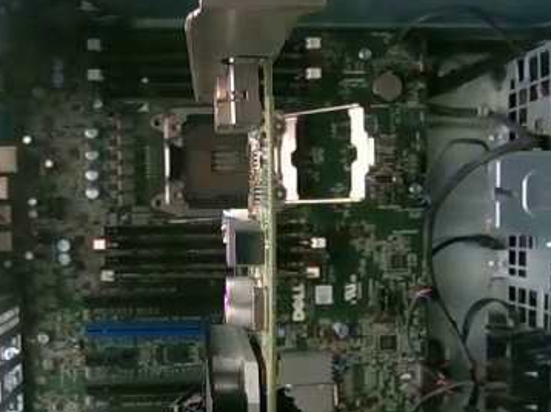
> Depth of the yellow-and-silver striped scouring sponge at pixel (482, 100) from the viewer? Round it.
Not found
> Give the pixel coordinates of the motherboard.
(367, 315)
> Less than 27 cm from the camera: is that where the spot at pixel (74, 160) is?
No
> Give the 3D distance separating the spot at pixel (491, 260) and the spot at pixel (85, 71). Round it.
Approximately 32 cm
